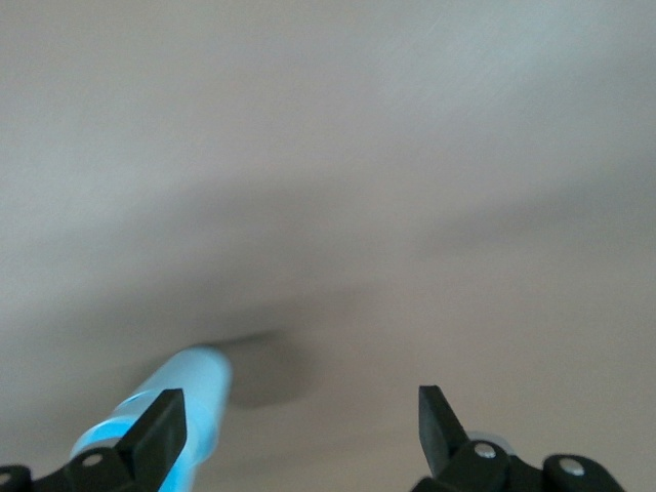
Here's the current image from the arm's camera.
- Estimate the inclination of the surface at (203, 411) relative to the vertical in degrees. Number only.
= 4
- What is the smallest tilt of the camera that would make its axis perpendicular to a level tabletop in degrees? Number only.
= 17
